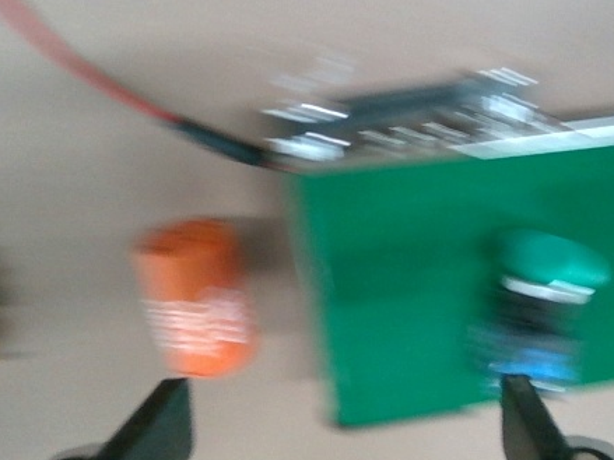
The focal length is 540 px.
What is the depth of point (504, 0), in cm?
29.0
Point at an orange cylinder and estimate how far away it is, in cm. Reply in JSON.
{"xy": [188, 262], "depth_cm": 27.9}
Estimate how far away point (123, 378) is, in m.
0.348
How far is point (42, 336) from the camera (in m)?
0.330
